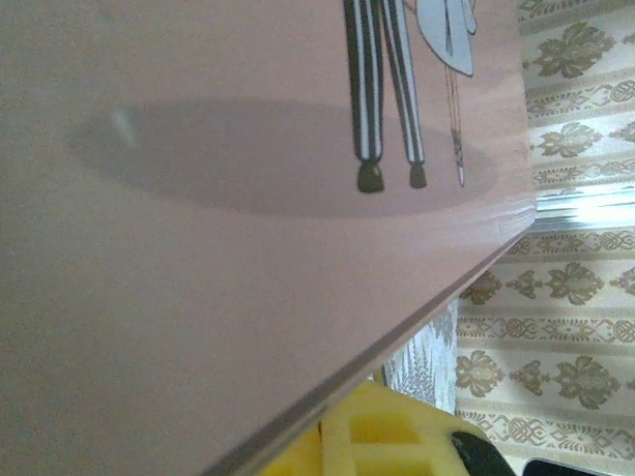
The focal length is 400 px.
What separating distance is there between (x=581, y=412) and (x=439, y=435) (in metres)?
0.587

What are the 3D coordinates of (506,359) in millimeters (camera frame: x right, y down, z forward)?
(277, 179, 587)

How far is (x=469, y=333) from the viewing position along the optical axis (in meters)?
0.629

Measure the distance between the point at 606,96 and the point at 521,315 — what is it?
1.040ft

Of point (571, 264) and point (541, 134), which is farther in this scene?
point (571, 264)

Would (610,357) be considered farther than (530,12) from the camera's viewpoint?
Yes

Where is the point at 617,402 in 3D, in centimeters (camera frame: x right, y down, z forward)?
(38.0, 20.8, 50.4)

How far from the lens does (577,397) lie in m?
0.525

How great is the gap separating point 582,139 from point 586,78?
4.02 inches

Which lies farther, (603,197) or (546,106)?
(603,197)

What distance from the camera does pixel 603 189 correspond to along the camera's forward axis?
1.974ft

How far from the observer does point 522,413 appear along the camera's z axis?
54.4 cm

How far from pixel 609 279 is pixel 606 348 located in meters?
0.102

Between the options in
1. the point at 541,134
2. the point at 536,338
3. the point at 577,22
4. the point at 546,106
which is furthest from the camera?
the point at 536,338

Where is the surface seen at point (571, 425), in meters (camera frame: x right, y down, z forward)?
(0.327, 0.243, 0.513)

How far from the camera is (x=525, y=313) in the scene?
0.606 m

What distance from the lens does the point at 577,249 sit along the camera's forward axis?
2.021 ft

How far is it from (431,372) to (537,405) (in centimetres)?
22.0

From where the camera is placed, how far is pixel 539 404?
1.773ft

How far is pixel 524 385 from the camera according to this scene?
0.559m

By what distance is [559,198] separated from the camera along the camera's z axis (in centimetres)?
63.3

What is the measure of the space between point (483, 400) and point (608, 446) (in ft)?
0.486

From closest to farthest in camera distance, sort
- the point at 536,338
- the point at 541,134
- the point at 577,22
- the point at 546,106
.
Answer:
the point at 577,22 → the point at 546,106 → the point at 541,134 → the point at 536,338
